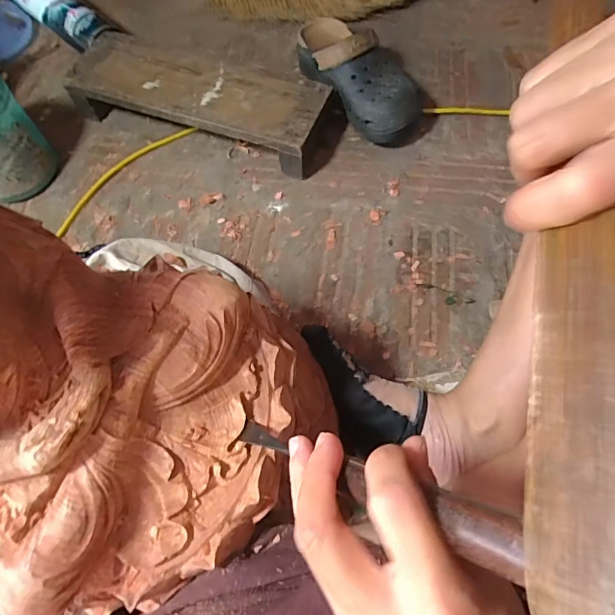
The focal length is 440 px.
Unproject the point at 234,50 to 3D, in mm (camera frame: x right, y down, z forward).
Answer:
(-105, -371, 639)

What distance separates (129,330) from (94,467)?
7.7cm

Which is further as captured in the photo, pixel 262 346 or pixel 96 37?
pixel 96 37

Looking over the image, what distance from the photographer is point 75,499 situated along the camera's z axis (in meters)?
0.24

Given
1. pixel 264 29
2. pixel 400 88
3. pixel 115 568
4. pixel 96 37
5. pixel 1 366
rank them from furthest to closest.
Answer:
1. pixel 264 29
2. pixel 96 37
3. pixel 400 88
4. pixel 115 568
5. pixel 1 366

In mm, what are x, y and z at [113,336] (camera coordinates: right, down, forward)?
(-112, 17, 255)

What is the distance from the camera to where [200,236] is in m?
0.53

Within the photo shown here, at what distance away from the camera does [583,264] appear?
146mm

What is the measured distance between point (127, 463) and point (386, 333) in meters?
0.29

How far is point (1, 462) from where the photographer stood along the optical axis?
9.01 inches

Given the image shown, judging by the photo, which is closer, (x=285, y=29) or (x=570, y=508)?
(x=570, y=508)

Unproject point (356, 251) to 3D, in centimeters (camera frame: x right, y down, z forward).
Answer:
(5.7, -6.4, 51.0)

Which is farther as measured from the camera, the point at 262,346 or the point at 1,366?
the point at 262,346

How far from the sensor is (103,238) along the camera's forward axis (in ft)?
1.73

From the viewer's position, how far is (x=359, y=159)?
1.866ft

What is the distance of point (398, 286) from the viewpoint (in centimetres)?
49.3

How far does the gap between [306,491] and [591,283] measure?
13.1cm

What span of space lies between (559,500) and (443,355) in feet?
1.13

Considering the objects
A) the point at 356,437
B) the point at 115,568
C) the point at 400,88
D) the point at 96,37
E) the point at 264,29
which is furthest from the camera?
the point at 264,29

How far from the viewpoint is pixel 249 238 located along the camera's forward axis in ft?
1.71

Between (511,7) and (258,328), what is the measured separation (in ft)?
2.18

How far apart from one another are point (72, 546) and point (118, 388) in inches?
3.28

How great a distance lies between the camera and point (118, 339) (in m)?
0.25
